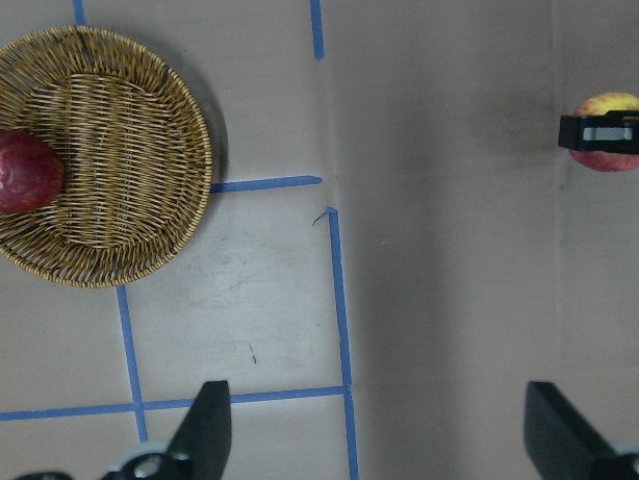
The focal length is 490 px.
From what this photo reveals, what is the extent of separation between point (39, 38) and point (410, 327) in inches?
18.45

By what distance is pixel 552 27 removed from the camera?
477mm

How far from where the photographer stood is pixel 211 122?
501 mm

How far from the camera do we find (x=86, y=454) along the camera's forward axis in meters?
0.570

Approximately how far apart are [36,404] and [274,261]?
31.9 cm

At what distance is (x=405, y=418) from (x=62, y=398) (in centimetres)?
38.9

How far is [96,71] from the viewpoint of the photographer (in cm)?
48.6

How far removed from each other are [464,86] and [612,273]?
26.1cm

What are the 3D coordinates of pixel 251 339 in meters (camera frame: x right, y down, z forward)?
(-0.075, 0.111, 0.542)

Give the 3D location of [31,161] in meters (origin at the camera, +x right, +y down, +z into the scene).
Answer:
(-0.262, -0.071, 0.449)

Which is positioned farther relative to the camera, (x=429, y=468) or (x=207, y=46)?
(x=429, y=468)

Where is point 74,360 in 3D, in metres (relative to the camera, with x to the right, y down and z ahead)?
(-0.273, 0.135, 0.549)

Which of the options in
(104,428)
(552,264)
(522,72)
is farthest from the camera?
(104,428)

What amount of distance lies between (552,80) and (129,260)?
0.471 meters

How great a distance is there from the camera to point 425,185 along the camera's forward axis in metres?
0.508

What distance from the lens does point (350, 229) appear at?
51.8 centimetres

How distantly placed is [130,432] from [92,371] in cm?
8.4

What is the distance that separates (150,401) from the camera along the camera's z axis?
0.557 meters

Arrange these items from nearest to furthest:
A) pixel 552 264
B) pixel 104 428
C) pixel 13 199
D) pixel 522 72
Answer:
pixel 13 199
pixel 522 72
pixel 552 264
pixel 104 428

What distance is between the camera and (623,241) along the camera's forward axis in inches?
20.27

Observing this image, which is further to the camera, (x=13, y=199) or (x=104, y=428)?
(x=104, y=428)

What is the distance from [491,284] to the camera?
52.6 centimetres

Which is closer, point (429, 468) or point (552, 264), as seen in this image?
point (552, 264)
